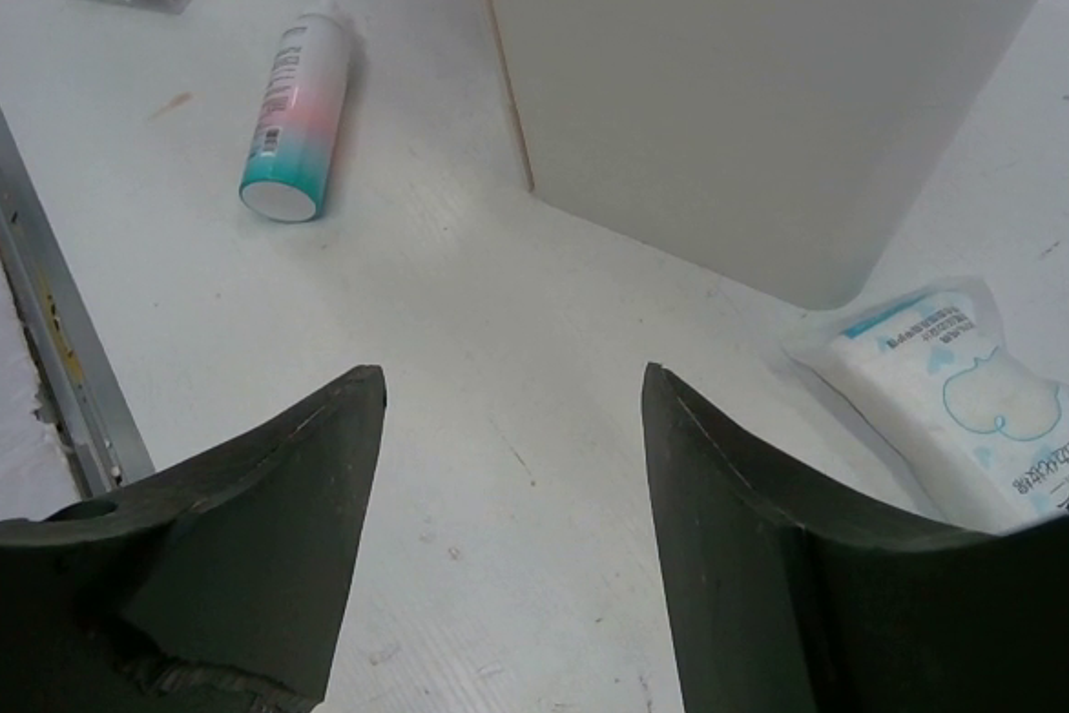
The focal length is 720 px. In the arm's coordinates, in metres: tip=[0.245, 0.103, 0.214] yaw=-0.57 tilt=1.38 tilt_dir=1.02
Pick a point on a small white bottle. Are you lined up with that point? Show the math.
Small white bottle: pixel (283, 177)
Spot straight below the gripper: (571, 547)
Error right in the image ≈ -0.150 m
Error up in the image ≈ 0.186 m
Image right, in the arm's axes = (cos(yaw), sin(yaw)) = (cos(-0.57), sin(-0.57)) = (0.842, -0.540)
Image up, in the arm's axes = (-sin(yaw), cos(yaw)) = (0.540, 0.842)
Move = error right × image right + error up × image up = -0.150 × (0.842, -0.540) + 0.186 × (0.540, 0.842) = (-0.026, 0.238) m
Target = tip + move = (0.245, 0.103) + (-0.026, 0.238) = (0.219, 0.341) m
Distance to move = √((-0.026)² + 0.238²) = 0.239 m
Lined up (within 0.02 m)? 0.239 ≥ 0.02, so no
